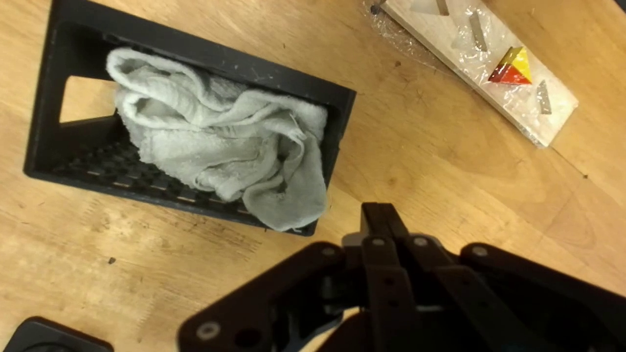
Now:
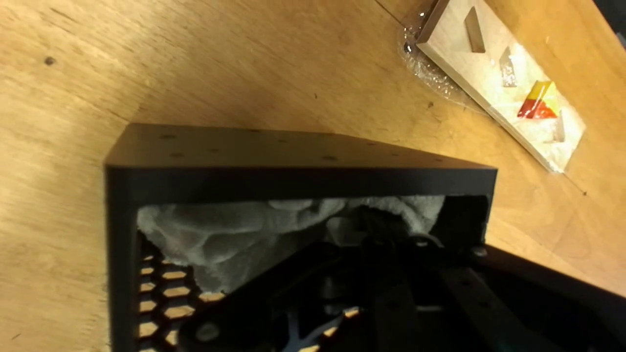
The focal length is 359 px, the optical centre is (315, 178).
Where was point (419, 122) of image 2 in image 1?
[385, 79]
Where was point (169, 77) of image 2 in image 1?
[162, 20]
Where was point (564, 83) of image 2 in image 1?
[554, 56]
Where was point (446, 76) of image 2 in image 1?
[412, 37]
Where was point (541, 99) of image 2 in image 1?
[510, 63]
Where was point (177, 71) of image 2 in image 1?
[168, 16]
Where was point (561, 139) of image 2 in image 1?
[546, 110]
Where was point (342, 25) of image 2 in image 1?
out of view
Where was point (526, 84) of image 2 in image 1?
[499, 50]
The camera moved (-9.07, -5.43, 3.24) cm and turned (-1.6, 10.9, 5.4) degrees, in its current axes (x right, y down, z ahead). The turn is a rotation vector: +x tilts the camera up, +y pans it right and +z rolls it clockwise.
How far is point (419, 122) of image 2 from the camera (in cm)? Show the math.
Match in image 1: (385, 79)
Lens distortion: small
With the camera's turn undone = (385, 79) rotated by (1.6, -10.9, -5.4) degrees = (306, 67)
Disparity in x = 306 − 419 = -113 px
Pixels from centre = 306 − 315 = -9 px
Depth = (focal length × move right − pixels from centre × move ahead) / disparity = (359 × (-9.07) − (-9) × 3.24) / (-113) = (-3256.13 − (-29.16)) / (-113) = -3226.97 / (-113) = 28.6 cm
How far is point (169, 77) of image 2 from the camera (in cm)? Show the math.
Match in image 1: (162, 20)
Lens distortion: small
With the camera's turn undone = (162, 20) rotated by (1.6, -10.9, -5.4) degrees = (53, 9)
Disparity in x = 53 − 169 = -116 px
Pixels from centre = 53 − 315 = -262 px
Depth = (focal length × move right − pixels from centre × move ahead) / disparity = (359 × (-9.07) − (-262) × 3.24) / (-116) = (-3256.13 − (-848.88)) / (-116) = -2407.25 / (-116) = 20.8 cm
